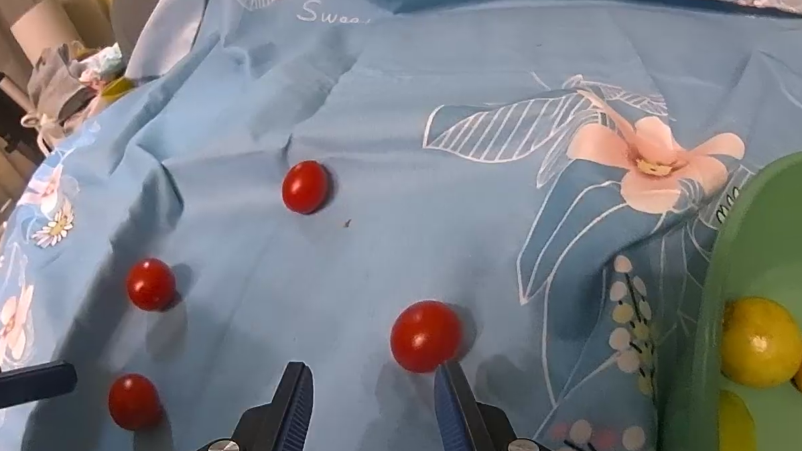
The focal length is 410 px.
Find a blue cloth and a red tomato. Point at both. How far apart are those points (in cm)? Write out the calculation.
Blue cloth: pixel (537, 149), depth: about 19.7 cm
Red tomato: pixel (425, 334), depth: about 15.2 cm
Gap in the image plane: about 10.7 cm
Depth gap = 19.7 - 15.2 = 4.5 cm
Total distance = sqrt(gap in the image plane^2 + depth gap^2) = sqrt(10.7^2 + 4.5^2) = 11.6 cm
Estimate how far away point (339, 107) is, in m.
0.268
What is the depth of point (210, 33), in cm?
44.4
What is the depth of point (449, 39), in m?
0.324
